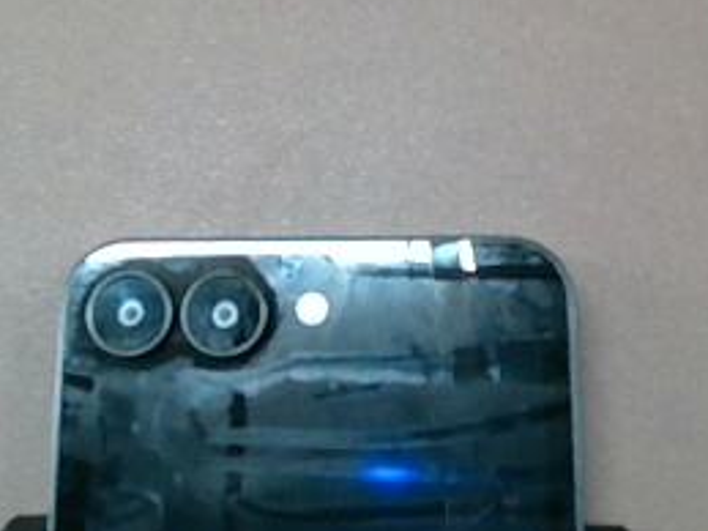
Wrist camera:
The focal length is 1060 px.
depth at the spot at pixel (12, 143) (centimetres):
17.5
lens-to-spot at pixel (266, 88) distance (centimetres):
17.3
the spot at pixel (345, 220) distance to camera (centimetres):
16.8
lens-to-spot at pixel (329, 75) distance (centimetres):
17.2
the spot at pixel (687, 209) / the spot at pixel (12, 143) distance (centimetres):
10.9
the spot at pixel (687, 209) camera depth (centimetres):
16.4
